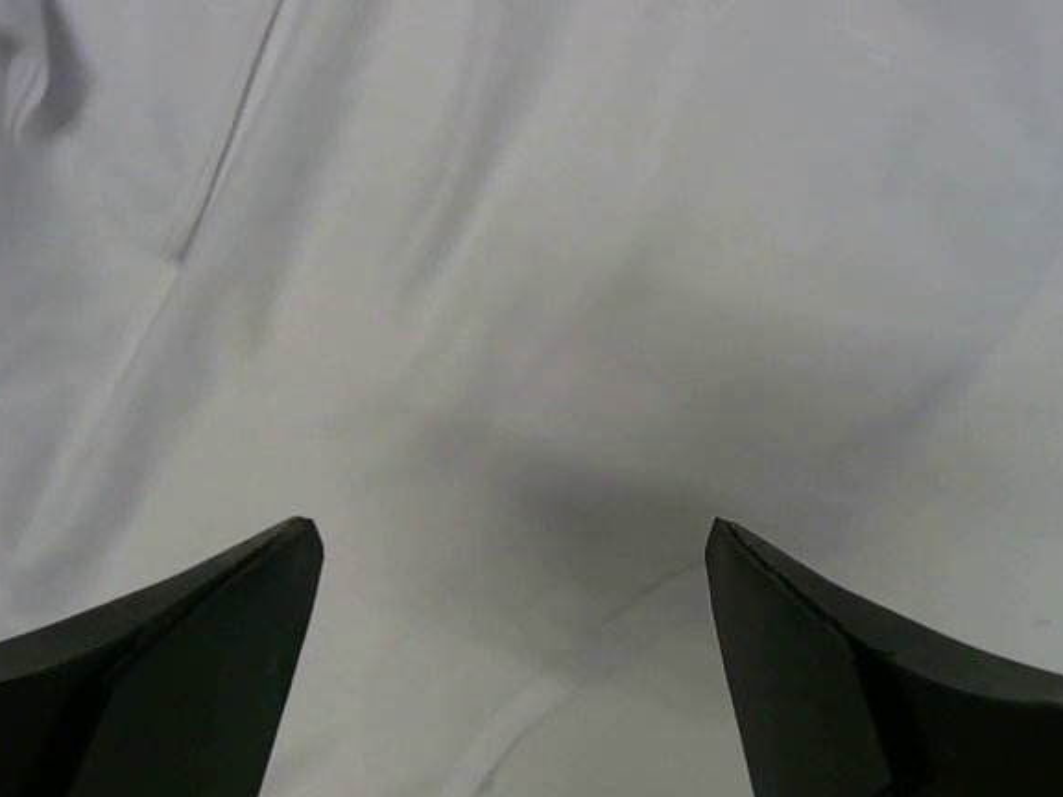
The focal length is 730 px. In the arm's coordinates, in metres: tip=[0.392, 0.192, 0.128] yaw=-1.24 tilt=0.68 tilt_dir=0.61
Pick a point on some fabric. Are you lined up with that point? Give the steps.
Fabric: pixel (536, 286)
Going straight down, the gripper lands at: (595, 428)
Error right in the picture ≈ -0.020 m
Error up in the picture ≈ 0.048 m
Picture right, in the arm's axes = (cos(yaw), sin(yaw)) = (cos(-1.24), sin(-1.24)) = (0.325, -0.946)
Picture up, in the arm's axes = (-sin(yaw), cos(yaw)) = (0.946, 0.325)
Move = error right × picture right + error up × picture up = -0.020 × (0.325, -0.946) + 0.048 × (0.946, 0.325) = (0.039, 0.035) m
New position = tip + move = (0.392, 0.192) + (0.039, 0.035) = (0.431, 0.227) m
Length of the move = √(0.039² + 0.035²) = 0.052 m
Lined up (within 0.02 m)? 0.052 ≥ 0.02, so no
